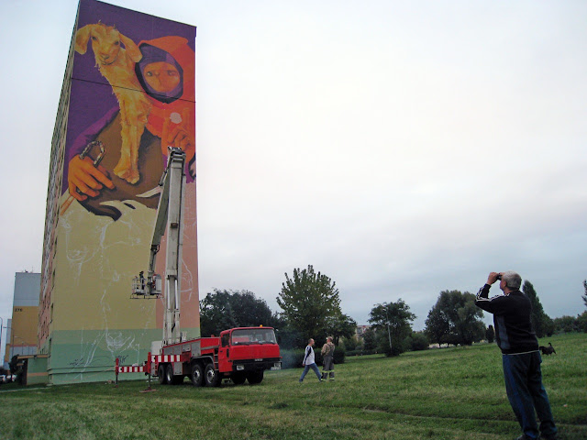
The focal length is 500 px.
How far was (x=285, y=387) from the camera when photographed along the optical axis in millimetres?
16828

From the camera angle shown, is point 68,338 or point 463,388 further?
point 68,338

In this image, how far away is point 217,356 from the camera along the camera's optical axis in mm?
19188

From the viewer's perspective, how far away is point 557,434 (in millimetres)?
6133

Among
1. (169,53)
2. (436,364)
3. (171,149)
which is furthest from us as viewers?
(169,53)

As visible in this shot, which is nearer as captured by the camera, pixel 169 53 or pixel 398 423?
pixel 398 423

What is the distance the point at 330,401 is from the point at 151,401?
5199mm

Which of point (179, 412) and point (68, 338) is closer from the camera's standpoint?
point (179, 412)

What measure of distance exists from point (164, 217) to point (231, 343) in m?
11.8

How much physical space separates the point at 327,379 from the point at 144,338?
72.7 feet

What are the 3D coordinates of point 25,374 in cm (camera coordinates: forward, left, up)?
(3953, 2133, -1229)

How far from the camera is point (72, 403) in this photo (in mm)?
13859

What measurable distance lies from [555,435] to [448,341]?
5588 centimetres

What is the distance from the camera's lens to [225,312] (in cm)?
6675

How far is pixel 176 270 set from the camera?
23828 millimetres

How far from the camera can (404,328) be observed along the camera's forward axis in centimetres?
5175

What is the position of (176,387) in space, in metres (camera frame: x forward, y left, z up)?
(20.88, 4.91, -7.03)

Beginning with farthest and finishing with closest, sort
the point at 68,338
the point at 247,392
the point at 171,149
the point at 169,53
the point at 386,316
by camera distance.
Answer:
1. the point at 386,316
2. the point at 169,53
3. the point at 68,338
4. the point at 171,149
5. the point at 247,392

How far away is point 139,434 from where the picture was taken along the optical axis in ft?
25.5

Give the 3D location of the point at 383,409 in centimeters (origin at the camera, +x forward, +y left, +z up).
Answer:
(983, -179, -374)

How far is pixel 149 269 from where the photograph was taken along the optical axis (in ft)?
95.2

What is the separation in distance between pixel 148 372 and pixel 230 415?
1481 cm

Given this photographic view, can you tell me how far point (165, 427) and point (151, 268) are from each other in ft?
70.6
